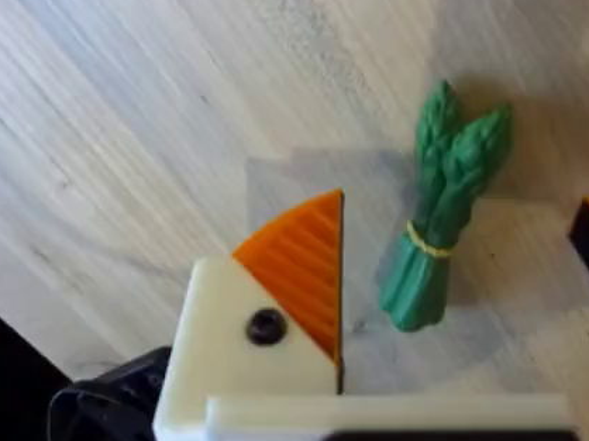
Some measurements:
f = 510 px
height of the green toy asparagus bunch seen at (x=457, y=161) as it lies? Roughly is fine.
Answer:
3 cm
